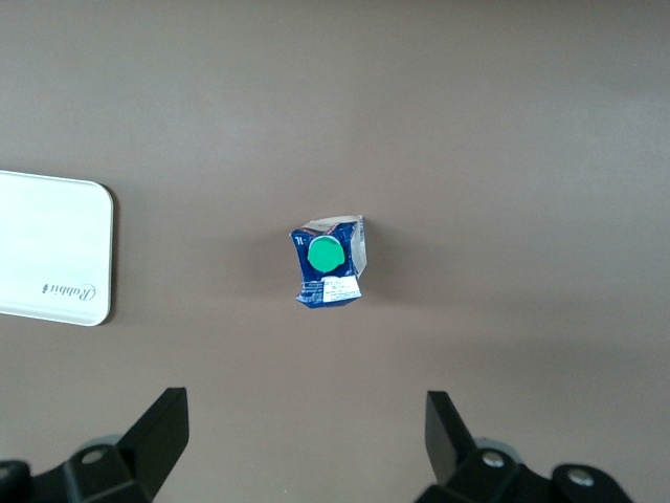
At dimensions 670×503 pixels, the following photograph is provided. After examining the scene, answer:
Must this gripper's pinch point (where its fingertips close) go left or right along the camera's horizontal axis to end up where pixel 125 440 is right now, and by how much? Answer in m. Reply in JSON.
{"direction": "left", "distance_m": 0.050}

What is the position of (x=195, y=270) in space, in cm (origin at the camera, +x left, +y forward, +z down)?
(21.1, 60.0, 2.6)

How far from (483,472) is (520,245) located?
50.2 cm

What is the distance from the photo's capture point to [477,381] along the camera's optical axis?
581 millimetres

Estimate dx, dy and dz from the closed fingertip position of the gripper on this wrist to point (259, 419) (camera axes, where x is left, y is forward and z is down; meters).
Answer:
(0.111, 0.460, 0.198)

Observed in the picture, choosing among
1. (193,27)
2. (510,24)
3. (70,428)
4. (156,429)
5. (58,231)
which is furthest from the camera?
(70,428)

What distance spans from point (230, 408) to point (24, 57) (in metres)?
0.597

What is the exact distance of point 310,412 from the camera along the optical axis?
0.614 metres

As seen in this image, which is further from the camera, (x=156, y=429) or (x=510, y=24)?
(x=510, y=24)

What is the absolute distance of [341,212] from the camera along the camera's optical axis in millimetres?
567

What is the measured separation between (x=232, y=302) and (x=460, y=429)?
52.0cm

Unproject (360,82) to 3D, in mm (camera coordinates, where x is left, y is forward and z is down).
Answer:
(-31, 541, -229)

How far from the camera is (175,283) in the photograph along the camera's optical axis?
23.88 inches

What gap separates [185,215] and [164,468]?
1.660 ft

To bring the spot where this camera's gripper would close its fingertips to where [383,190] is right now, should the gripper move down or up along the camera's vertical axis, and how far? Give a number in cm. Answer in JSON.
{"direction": "up", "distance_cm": 14.6}

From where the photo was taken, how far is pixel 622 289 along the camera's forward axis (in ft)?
1.787

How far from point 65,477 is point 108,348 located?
2.016ft

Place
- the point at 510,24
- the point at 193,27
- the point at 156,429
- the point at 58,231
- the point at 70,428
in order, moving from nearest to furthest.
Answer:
the point at 156,429 → the point at 510,24 → the point at 193,27 → the point at 58,231 → the point at 70,428

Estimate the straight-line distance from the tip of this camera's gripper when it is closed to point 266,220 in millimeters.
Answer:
439

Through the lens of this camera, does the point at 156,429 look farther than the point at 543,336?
No

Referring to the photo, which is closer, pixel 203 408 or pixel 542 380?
pixel 542 380

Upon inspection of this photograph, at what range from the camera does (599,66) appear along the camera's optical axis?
51.0 centimetres

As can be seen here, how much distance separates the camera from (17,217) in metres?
0.611

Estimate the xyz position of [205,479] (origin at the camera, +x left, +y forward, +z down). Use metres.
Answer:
(0.213, 0.649, 0.365)

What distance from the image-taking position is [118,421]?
0.649 metres

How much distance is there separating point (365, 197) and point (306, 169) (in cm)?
9.2

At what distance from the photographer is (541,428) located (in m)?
0.582
